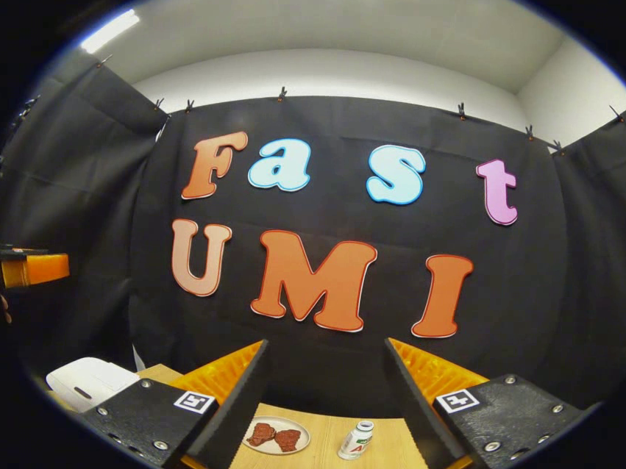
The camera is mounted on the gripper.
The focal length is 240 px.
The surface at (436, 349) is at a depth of 61.2 cm.
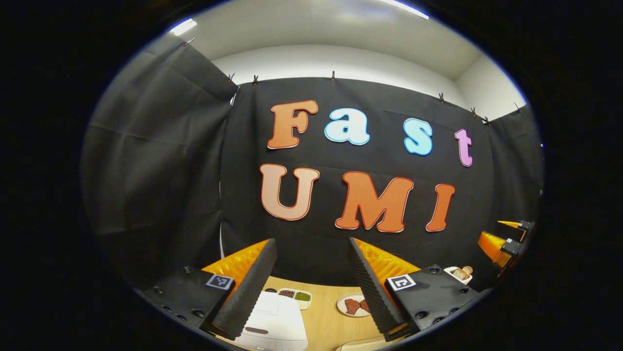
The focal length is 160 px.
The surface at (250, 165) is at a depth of 89.4 cm.
